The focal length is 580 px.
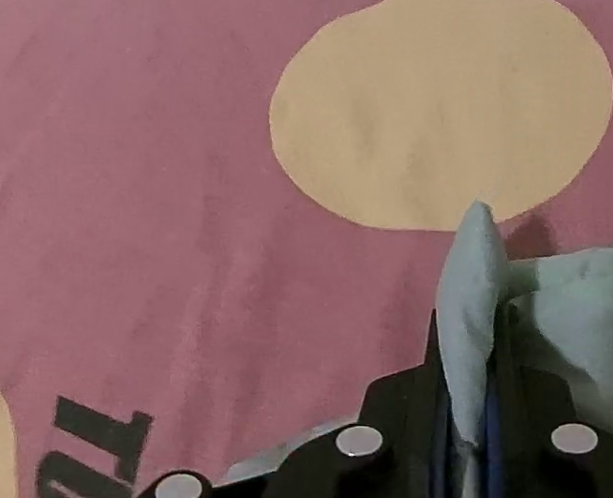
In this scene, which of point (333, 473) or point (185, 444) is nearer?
point (333, 473)

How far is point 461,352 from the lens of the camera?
0.10 metres

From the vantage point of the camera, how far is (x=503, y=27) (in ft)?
0.52

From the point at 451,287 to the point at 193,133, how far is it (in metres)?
0.11

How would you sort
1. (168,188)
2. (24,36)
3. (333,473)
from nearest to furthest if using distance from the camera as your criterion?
(333,473) < (168,188) < (24,36)

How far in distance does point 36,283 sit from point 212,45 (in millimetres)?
111

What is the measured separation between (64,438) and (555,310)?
0.439ft

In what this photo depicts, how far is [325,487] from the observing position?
0.240 ft

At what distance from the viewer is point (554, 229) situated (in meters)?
0.12

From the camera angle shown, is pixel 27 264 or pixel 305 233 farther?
pixel 27 264

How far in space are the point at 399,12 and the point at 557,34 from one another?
0.183 feet

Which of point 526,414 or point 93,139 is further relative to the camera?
point 93,139

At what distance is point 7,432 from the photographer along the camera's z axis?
160mm

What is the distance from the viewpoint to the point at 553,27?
15.0cm

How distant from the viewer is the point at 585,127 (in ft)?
0.42

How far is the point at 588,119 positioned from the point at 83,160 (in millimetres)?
178

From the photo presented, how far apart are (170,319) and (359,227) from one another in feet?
0.19

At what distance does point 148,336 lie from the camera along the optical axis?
0.503 feet

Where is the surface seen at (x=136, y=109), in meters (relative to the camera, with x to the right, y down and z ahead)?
(-0.068, -0.051, 0.215)

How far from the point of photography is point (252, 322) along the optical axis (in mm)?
142

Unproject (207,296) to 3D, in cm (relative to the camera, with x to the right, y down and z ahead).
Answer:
(-2.6, 1.3, 15.2)

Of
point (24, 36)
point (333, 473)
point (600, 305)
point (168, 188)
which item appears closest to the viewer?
point (333, 473)

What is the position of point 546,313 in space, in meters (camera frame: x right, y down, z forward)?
(0.047, 0.014, 0.108)
